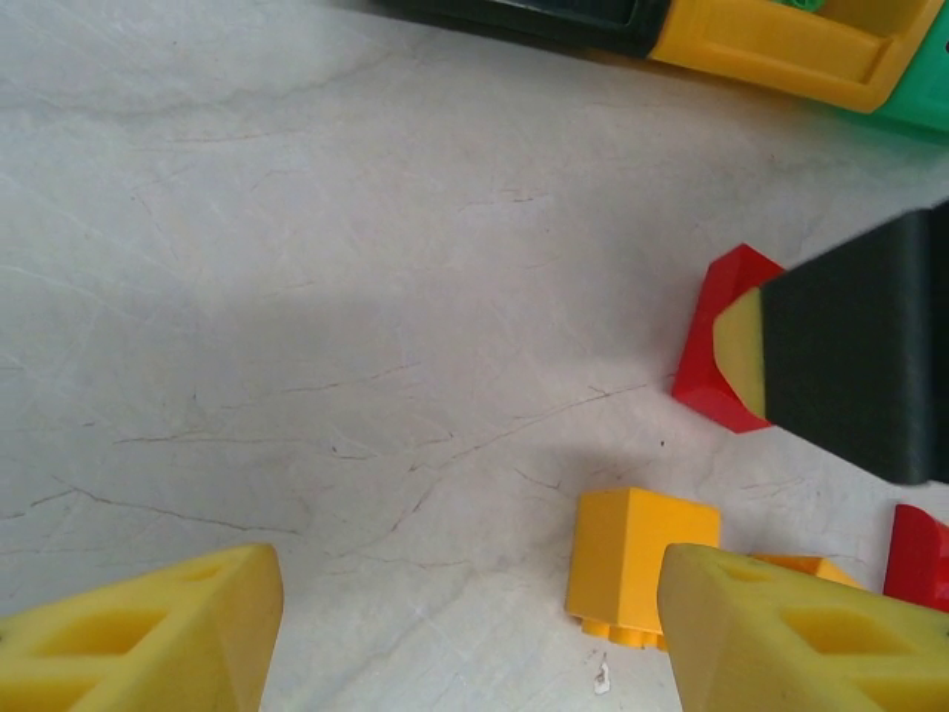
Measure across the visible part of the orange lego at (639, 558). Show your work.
Actual size ≈ 4.3 cm
Edge pixels: (618, 642), (656, 492)
Size in pixels = √((656 - 618)² + (642 - 492)²) = 155 px
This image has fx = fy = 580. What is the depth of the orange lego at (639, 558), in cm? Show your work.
Distance from the camera = focal length · actual size / size in pixels = 580 · 4.3 / 155 = 16.1 cm
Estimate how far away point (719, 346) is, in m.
0.176
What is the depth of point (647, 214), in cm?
24.1
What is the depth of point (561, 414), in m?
0.203
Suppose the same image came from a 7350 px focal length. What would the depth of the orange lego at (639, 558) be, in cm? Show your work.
Distance from the camera = focal length · actual size / size in pixels = 7350 · 4.3 / 155 = 203.9 cm
